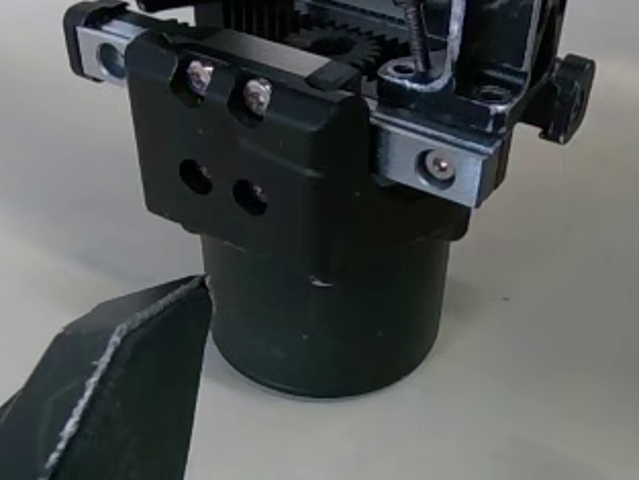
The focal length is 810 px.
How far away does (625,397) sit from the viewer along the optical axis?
0.484 ft

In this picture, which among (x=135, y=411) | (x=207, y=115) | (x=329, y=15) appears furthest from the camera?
(x=329, y=15)

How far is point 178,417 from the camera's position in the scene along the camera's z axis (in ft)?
0.291

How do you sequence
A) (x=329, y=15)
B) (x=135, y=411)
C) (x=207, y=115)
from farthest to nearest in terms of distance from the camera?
(x=329, y=15) > (x=207, y=115) > (x=135, y=411)

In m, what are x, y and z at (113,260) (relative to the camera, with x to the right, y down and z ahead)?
(-0.042, 0.004, 0.171)

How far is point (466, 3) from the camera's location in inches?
3.79

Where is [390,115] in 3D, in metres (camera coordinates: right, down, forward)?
(0.009, -0.016, 0.103)

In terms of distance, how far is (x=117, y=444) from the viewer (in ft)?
0.235

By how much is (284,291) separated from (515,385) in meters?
0.053

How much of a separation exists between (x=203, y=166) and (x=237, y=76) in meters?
0.016

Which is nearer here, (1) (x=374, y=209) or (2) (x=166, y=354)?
(2) (x=166, y=354)

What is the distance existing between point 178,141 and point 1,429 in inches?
2.15

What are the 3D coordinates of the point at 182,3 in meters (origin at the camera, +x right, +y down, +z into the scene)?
(-0.021, -0.037, 0.128)

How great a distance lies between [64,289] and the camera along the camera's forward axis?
6.47 inches

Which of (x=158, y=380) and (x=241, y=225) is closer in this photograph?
(x=158, y=380)

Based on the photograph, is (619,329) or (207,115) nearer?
(207,115)

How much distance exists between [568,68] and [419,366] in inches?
2.60

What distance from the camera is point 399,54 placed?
122 millimetres

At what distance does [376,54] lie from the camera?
120 mm

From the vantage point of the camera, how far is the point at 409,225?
0.119 metres

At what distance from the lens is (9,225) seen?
18.1 centimetres

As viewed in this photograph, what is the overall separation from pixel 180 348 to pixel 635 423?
9.4cm
